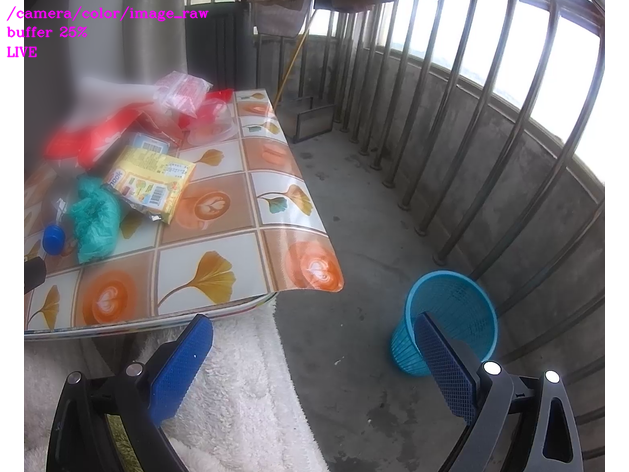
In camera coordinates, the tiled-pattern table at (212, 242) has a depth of 0.209m.
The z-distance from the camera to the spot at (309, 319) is 0.626m.
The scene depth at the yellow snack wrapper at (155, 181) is 0.224m.
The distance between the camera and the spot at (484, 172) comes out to 0.655m.
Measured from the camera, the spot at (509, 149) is 0.453m away.
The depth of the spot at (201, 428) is 0.136m.
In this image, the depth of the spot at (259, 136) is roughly 0.355m.
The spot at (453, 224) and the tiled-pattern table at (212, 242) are 0.884m apart.
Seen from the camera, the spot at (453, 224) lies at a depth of 0.841m.
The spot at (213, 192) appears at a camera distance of 0.256m.
